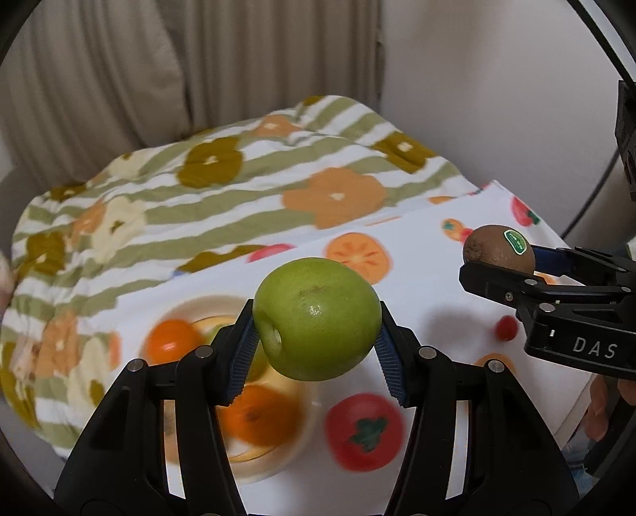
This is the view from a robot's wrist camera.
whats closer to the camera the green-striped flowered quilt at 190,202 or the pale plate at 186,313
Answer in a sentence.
It looks like the pale plate is nearer.
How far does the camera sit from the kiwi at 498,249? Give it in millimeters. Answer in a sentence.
The camera is 113 millimetres from the kiwi at 498,249.
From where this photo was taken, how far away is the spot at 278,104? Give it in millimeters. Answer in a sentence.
Its depth is about 1106 millimetres.
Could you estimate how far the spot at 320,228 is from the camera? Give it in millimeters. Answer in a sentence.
It's 579 millimetres away.
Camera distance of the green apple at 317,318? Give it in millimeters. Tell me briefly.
About 80 millimetres.
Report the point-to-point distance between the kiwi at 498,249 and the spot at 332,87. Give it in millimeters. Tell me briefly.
Just about 1340 millimetres.
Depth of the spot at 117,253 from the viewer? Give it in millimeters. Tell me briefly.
541 millimetres, roughly.
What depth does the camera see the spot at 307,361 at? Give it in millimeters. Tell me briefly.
78 millimetres, roughly.
